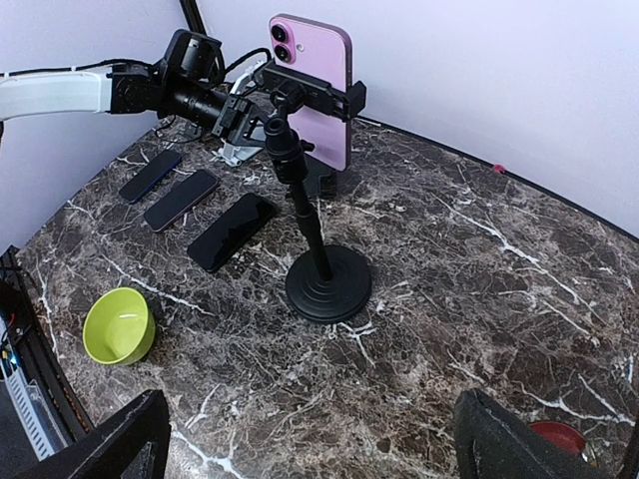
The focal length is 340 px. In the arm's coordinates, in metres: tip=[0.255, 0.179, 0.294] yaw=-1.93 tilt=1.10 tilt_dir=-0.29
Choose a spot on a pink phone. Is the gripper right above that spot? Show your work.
Pink phone: at (316, 49)
Where the gripper would land: (346, 449)
Offset right in the image ~ 0.006 m, ignoring height (the point only appears left of the landing spot because of the viewpoint)
Offset up in the image ~ 0.223 m
Image right, in the arm's axes = (cos(yaw), sin(yaw)) = (cos(-1.93), sin(-1.93)) = (-0.352, -0.936)
Image up, in the arm's axes = (-sin(yaw), cos(yaw)) = (0.936, -0.352)
Move = offset right * image right + offset up * image up = 0.006 * (-0.352, -0.936) + 0.223 * (0.936, -0.352) = (0.207, -0.084) m
Target = tip + move = (0.255, 0.179) + (0.207, -0.084) = (0.462, 0.095) m
Length of the move = sqrt(0.207**2 + (-0.084)**2) = 0.223 m
Lined up (within 0.02 m)? 0.223 >= 0.02, so no
